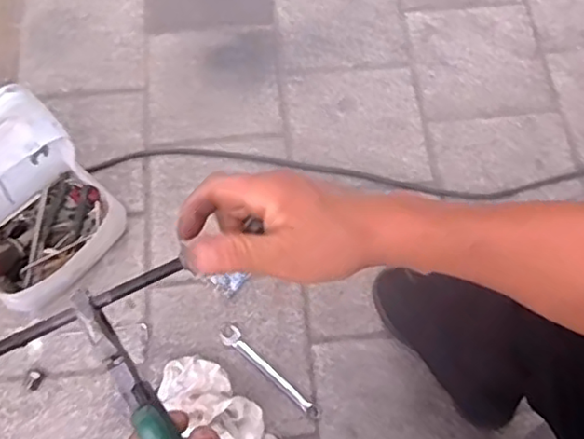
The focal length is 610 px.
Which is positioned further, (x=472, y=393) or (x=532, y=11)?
(x=532, y=11)

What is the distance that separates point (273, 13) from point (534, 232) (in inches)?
35.76

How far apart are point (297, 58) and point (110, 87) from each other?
35.6 cm

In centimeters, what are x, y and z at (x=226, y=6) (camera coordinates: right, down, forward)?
(-13.1, -42.8, 120.0)

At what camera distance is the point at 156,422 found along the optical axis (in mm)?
408

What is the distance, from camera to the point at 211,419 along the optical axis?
0.847m

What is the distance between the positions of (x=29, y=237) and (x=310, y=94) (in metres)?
0.545

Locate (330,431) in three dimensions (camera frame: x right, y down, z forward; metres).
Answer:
(0.056, 0.309, 0.908)

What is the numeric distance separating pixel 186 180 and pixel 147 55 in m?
0.274

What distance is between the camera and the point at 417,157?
1.078 meters

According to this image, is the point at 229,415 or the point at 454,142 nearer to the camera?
the point at 229,415

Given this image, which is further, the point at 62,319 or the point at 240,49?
the point at 240,49

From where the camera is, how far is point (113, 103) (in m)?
1.109

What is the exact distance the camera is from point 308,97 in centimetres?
112.1

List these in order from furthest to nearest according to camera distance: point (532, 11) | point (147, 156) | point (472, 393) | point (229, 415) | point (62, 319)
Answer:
point (532, 11) → point (147, 156) → point (229, 415) → point (472, 393) → point (62, 319)

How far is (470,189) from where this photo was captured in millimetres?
1057

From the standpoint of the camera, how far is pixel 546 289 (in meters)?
0.424

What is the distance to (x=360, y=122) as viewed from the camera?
109.8 centimetres

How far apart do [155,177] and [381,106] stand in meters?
0.428

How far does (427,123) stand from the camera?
3.624ft

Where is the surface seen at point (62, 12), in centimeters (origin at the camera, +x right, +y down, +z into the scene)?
(-45.6, -41.2, 119.1)

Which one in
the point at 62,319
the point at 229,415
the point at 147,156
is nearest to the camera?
the point at 62,319

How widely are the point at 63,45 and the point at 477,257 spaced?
3.316 feet
